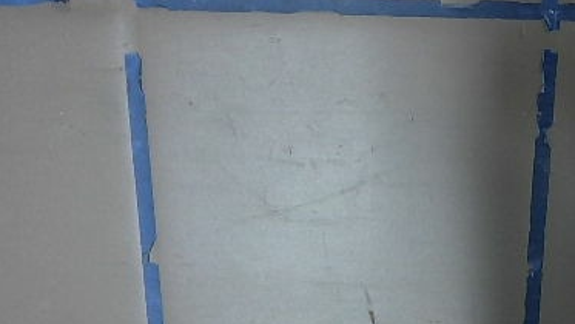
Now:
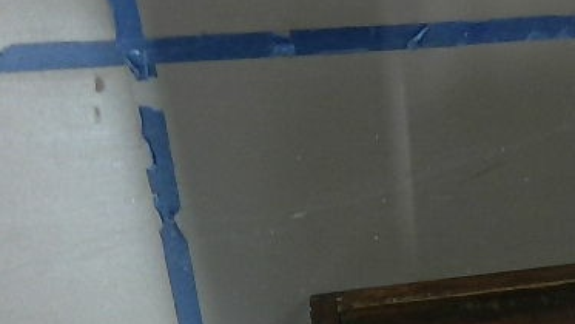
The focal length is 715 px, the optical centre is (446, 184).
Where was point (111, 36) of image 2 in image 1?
[539, 0]
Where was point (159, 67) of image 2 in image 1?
[562, 22]
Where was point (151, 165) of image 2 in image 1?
[542, 91]
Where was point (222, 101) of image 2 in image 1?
out of view
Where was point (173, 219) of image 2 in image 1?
[546, 131]
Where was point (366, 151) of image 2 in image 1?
out of view
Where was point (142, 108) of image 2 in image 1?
[546, 50]
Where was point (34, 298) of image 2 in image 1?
[445, 178]
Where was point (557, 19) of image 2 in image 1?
out of view
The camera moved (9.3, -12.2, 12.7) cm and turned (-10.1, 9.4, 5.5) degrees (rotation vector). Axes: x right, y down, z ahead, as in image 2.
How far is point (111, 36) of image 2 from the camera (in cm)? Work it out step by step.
In image 1: (539, 0)
Lens distortion: small
Without the rotation = (539, 0) rotated by (10.1, -9.4, -5.5) degrees = (398, -144)
Disparity in x = 398 - 111 = 287 px
Pixels from centre = 398 - 446 = -48 px
Depth = (focal length × move right - pixels from centre × move ahead) / disparity = (715 × 9.3 - (-48) × 12.7) / 287 = (6649.5 - (-609.6)) / 287 = 7259.1 / 287 = 25.3 cm
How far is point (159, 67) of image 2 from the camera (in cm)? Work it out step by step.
In image 1: (562, 22)
Lens distortion: small
Without the rotation = (562, 22) rotated by (10.1, -9.4, -5.5) degrees = (424, -120)
Disparity in x = 424 - 159 = 265 px
Pixels from centre = 424 - 446 = -22 px
Depth = (focal length × move right - pixels from centre × move ahead) / disparity = (715 × 9.3 - (-22) × 12.7) / 265 = (6649.5 - (-279.4)) / 265 = 6928.9 / 265 = 26.1 cm
